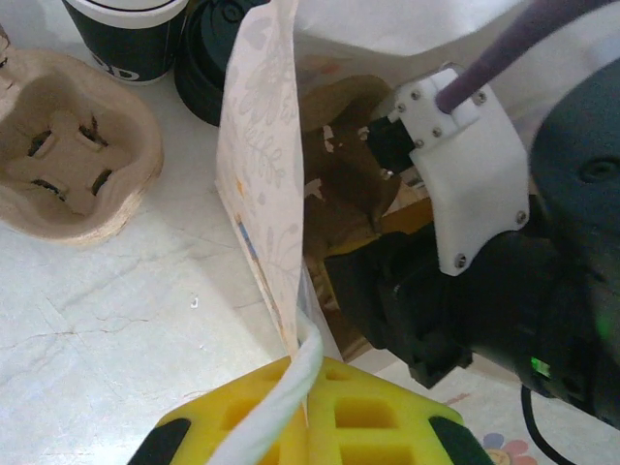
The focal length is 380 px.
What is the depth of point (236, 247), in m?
0.32
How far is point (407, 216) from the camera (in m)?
0.23
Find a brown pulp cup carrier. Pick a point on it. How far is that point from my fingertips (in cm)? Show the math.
Where the fingertips would meet: at (307, 377), depth ≈ 9.3 cm
Brown pulp cup carrier: at (82, 150), depth ≈ 26.6 cm
Ahead = object depth − fingertip depth = 26.6 − 9.3 = 17.3 cm
Right of the fingertips ≈ -15.7 cm
Down from the fingertips ≈ -9.4 cm
Total distance = √(ahead² + right² + down²) = √(17.3² + (-15.7)² + (-9.4)²) = 25.2 cm
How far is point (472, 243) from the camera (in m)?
0.15
